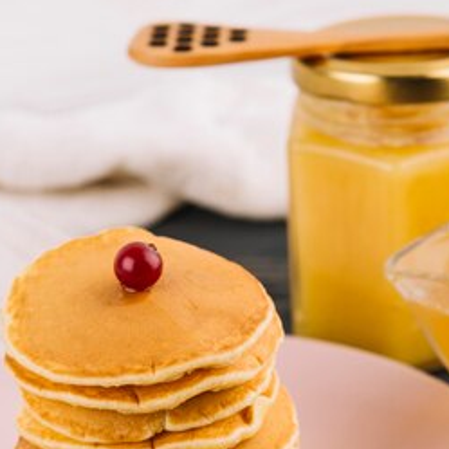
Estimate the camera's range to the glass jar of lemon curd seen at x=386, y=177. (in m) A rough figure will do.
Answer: 0.74
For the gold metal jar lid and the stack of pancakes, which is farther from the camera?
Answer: gold metal jar lid
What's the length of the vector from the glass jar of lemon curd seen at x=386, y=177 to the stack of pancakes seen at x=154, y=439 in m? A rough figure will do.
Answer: 0.16
